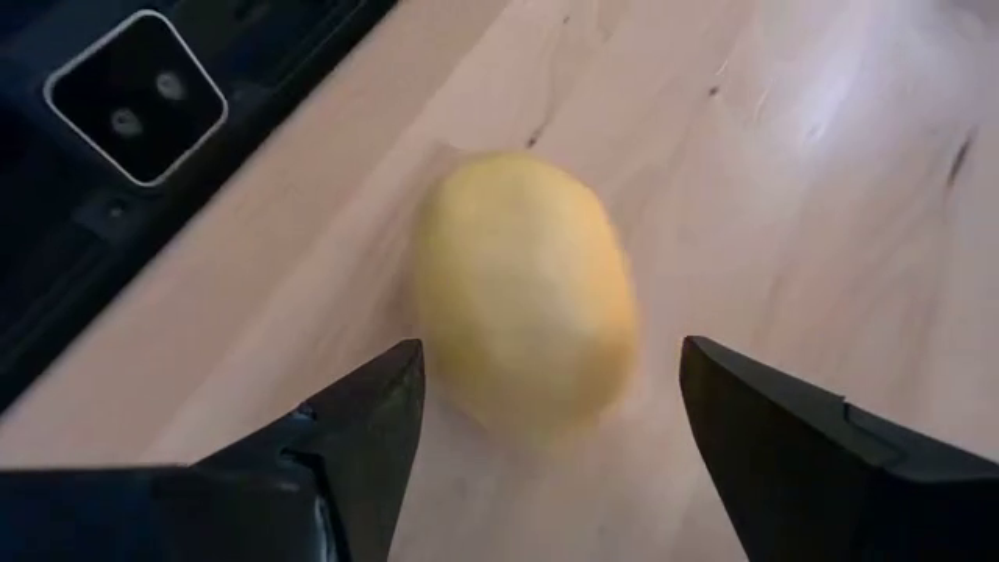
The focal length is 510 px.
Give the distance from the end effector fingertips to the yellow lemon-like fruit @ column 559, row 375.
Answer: 0.6 cm
